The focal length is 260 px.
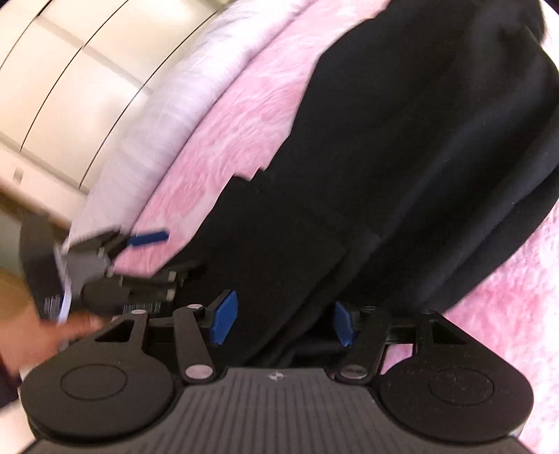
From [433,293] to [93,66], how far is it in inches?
80.12

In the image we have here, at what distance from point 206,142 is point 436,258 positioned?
436mm

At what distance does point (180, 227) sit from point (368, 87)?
30.1 cm

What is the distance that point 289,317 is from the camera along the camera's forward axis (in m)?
0.154

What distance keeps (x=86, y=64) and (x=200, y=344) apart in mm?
2008

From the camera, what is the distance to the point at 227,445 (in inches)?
1.39

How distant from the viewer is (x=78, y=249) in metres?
0.248

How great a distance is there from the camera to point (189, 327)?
0.265ft

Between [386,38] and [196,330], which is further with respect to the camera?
[386,38]

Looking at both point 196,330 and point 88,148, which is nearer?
point 196,330

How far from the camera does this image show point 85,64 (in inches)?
43.37

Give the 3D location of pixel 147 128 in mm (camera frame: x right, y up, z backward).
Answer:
(-308, 261, -538)

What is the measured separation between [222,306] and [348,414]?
0.076 m

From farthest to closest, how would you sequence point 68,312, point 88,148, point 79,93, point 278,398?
point 88,148
point 79,93
point 68,312
point 278,398

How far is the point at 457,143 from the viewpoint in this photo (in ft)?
0.386

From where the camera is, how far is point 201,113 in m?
0.573

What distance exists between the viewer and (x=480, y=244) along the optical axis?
0.106m

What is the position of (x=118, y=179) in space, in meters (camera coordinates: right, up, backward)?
(-0.390, 0.143, -0.554)

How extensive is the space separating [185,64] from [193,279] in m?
0.558

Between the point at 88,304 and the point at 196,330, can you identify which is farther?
the point at 88,304

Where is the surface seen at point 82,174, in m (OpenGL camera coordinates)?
(-1.383, 0.452, -1.454)

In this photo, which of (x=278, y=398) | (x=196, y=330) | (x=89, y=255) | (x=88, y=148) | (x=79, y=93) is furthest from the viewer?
(x=88, y=148)

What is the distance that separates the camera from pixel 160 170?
22.93 inches
